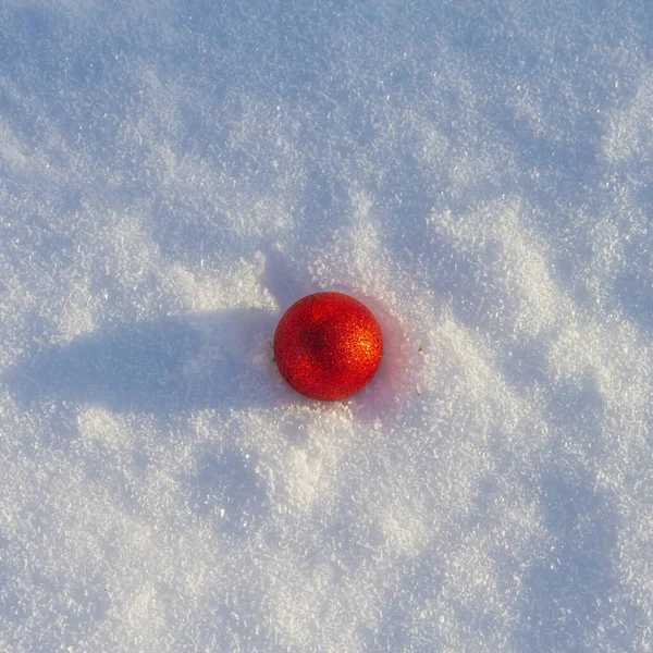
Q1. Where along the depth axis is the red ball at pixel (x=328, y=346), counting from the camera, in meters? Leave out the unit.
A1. 0.588

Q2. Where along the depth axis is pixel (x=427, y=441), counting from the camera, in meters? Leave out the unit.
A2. 0.637

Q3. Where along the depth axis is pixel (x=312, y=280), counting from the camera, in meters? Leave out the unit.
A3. 0.645

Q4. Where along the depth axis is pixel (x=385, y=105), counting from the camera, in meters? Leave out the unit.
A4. 0.653

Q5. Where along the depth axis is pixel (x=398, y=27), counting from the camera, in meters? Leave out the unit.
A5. 0.657

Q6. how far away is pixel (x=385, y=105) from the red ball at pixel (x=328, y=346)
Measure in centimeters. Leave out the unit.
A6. 16.4

